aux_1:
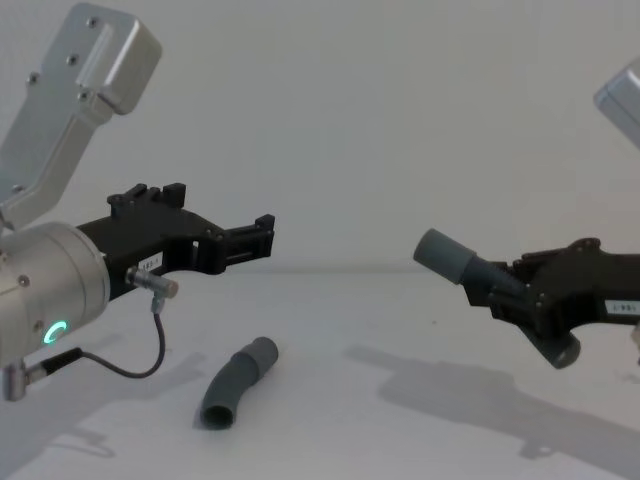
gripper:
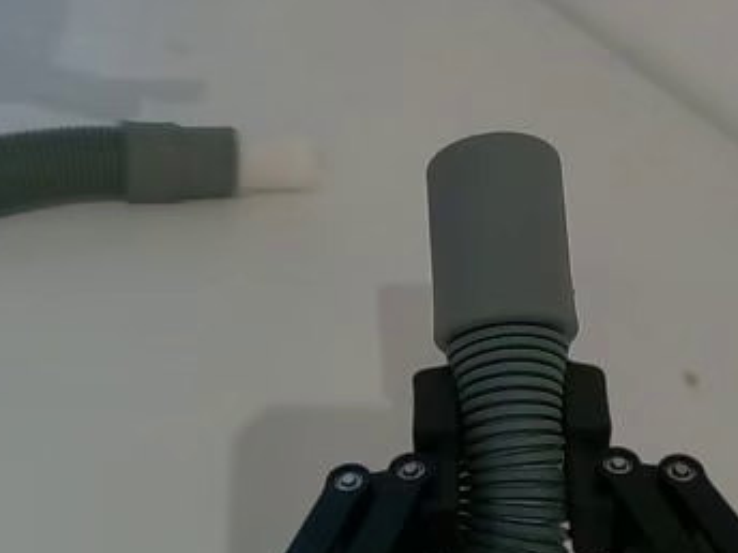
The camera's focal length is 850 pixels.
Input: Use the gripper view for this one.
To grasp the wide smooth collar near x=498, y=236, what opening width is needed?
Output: around 28 millimeters
